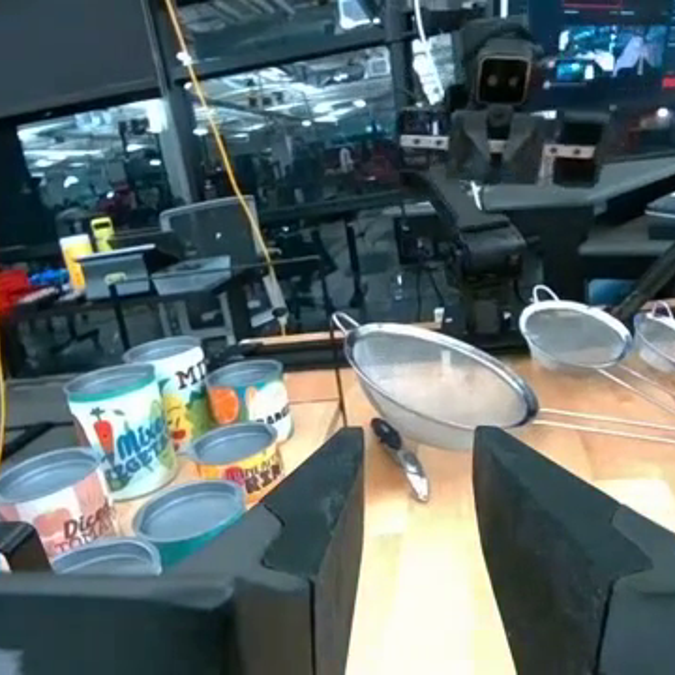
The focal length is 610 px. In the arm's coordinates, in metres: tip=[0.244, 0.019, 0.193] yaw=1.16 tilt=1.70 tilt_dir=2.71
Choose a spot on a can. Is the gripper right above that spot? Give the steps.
Can: pixel (115, 402)
Going straight down, the gripper lands: below the picture
Offset right in the picture: about -0.188 m
Offset up in the picture: about 0.297 m
Picture right, in the arm's axes = (cos(yaw), sin(yaw)) = (cos(1.16), sin(1.16)) = (0.399, 0.917)
Picture up, in the arm's axes = (-sin(yaw), cos(yaw)) = (-0.917, 0.399)
Move = offset right * picture right + offset up * picture up = -0.188 * (0.399, 0.917) + 0.297 * (-0.917, 0.399) = (-0.347, -0.054) m
Goal = tip + move = (0.244, 0.019) + (-0.347, -0.054) = (-0.103, -0.035) m
Distance to move = sqrt((-0.347)^2 + (-0.054)^2) = 0.351 m
Lined up (within 0.02 m)? 0.351 >= 0.02, so no
